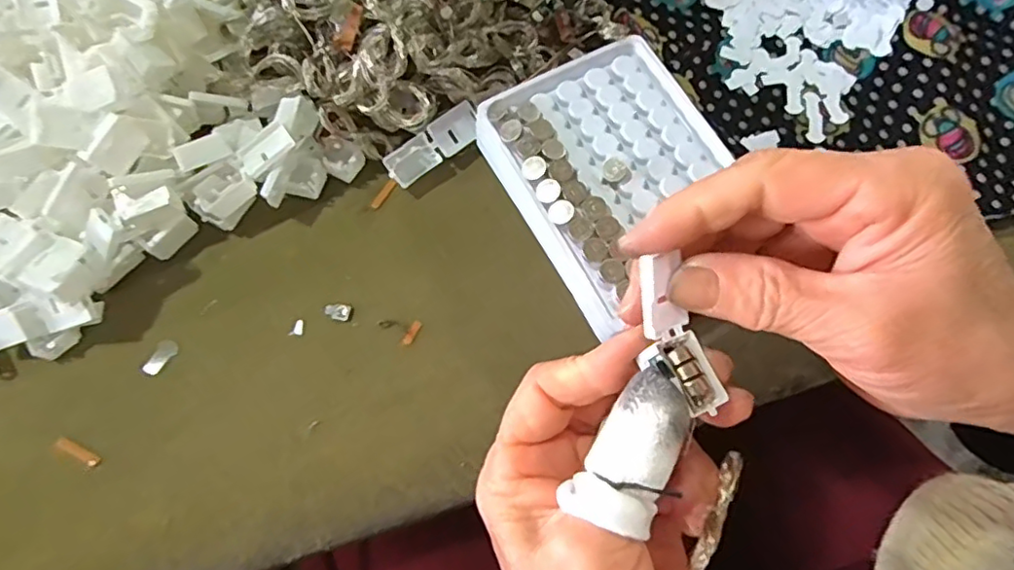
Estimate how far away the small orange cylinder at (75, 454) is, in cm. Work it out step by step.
Opposite edges: (56, 440), (99, 464)
Actual span: about 2.2 cm
Span in pixels = sqrt((99 - 56)^2 + (464 - 440)^2) = 49 px
Focal length: about 600 px
Depth = focal length * actual span / span in pixels = 600 * 2.2 / 49 = 26.9 cm
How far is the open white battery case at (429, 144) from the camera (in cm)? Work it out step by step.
Opposite edges: (389, 177), (475, 114)
Actual span: about 5.6 cm
Span in pixels = sqrt((475 - 389)^2 + (177 - 114)^2) = 107 px
Depth = focal length * actual span / span in pixels = 600 * 5.6 / 107 = 31.4 cm
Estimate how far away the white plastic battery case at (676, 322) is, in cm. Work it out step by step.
Opposite edges: (641, 256), (696, 418)
Actual span: about 5.4 cm
Span in pixels = sqrt((696 - 641)^2 + (418 - 256)^2) = 171 px
Depth = focal length * actual span / span in pixels = 600 * 5.4 / 171 = 18.9 cm
